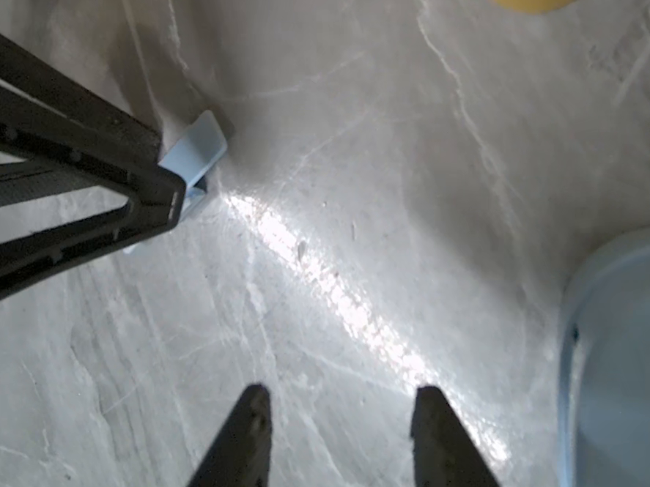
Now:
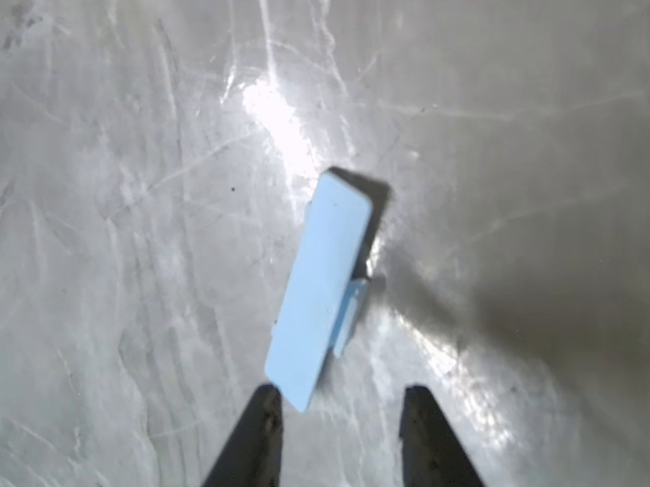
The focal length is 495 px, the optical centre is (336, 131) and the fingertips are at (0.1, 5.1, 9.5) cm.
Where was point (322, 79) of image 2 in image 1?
[184, 93]
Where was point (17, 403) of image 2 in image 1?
out of view
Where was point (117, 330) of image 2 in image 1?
[68, 329]
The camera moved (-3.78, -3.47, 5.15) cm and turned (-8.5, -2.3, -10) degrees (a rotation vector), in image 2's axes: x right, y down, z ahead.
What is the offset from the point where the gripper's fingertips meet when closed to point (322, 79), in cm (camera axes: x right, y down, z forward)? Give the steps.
In image 1: (184, 93)
Lens distortion: small
Without the rotation = (184, 93) rotated by (8.5, 2.3, 10) degrees = (217, -6)
Parallax in x = 217 − 322 = -105 px
Pixels from centre = 217 − 336 = -119 px
Depth = (focal length × move right − pixels from centre × move ahead) / parallax = (495 × (-3.78) − (-119) × 5.15) / (-105) = (-1871.1 − (-612.85)) / (-105) = -1258.25 / (-105) = 12.0 cm
Right of the camera = (x − centre x) × depth / focal length = (322 − 336) × 12.0 / 495 = -0.3 cm
Down from the camera = (y − centre y) × depth / focal length = (79 − 131) × 12.0 / 495 = -1.3 cm
Offset = (right, down, depth) − fingertips = (-0.3, -1.3, 12.0) − (0.1, 5.1, 9.5) = (-0.4, -6.4, 2.5) cm
Between the fingers? no
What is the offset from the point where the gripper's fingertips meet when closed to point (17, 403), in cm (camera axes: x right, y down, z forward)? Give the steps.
In image 1: out of view, so can't triangulate
Estimated depth ≈ 18.5 cm
Right of the camera ≈ -12.0 cm
Down from the camera ≈ 9.5 cm
Offset = (right, down, depth) − fingertips = (-12.0, 9.5, 18.5) − (0.1, 5.1, 9.5) = (-12.1, 4.4, 9.0) cm
Between the fingers? no
